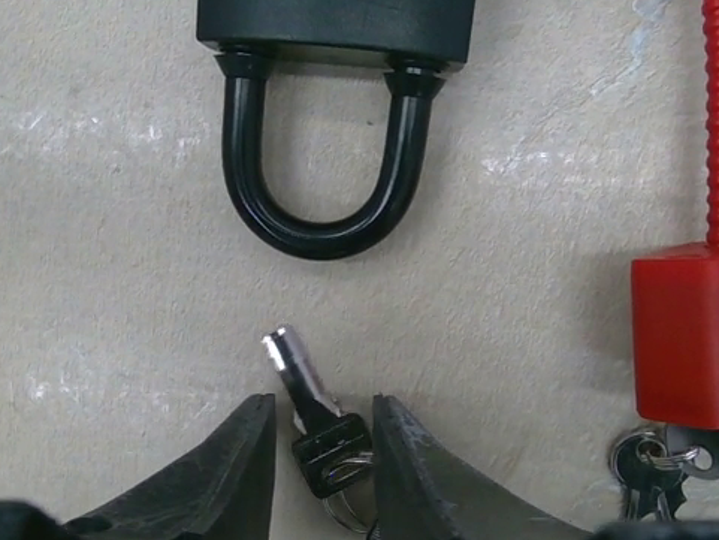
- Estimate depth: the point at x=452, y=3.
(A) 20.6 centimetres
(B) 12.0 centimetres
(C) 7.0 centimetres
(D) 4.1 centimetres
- B
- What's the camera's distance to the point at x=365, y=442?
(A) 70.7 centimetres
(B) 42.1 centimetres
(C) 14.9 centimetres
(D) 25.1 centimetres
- C
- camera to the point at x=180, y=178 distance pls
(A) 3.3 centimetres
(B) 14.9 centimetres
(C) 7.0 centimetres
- B
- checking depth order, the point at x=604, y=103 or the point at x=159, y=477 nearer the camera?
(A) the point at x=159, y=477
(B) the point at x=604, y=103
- A
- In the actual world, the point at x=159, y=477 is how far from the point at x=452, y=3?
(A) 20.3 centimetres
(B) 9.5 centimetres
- B
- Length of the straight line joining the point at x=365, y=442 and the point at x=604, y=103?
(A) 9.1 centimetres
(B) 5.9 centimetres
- A
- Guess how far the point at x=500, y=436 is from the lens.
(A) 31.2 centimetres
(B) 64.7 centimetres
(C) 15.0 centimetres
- C
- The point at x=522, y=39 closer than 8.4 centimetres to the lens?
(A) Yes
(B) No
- B
